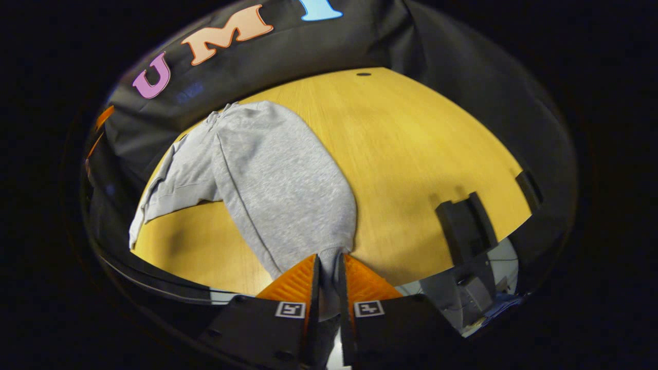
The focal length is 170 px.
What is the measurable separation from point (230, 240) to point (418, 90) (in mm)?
535

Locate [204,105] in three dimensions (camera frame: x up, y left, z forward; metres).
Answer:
(0.455, 0.596, 0.513)

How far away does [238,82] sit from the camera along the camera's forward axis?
0.479 m

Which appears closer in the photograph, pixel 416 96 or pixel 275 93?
pixel 416 96

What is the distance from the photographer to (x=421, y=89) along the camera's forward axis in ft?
1.043

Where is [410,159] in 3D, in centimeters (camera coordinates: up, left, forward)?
(4.5, -10.6, 19.6)

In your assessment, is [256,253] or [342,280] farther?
[256,253]

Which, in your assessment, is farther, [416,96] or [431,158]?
[416,96]

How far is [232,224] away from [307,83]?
1.847 ft

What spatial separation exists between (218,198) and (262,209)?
99 mm

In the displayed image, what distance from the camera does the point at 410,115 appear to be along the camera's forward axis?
251mm

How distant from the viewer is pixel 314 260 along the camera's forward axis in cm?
12.5

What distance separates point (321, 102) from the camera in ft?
1.139

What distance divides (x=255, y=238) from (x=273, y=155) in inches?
5.76

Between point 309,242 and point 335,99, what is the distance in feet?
1.159

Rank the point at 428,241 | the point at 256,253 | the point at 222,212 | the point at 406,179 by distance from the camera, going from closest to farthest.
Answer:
the point at 428,241
the point at 256,253
the point at 406,179
the point at 222,212

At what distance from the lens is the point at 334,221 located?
0.532ft

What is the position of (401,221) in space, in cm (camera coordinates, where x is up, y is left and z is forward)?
(-3.7, -7.3, 15.4)

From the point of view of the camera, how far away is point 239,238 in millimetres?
178

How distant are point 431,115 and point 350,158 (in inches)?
7.99

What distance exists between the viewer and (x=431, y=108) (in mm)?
257

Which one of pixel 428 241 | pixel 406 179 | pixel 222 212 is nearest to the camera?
pixel 428 241

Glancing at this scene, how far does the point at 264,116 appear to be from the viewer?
294 millimetres
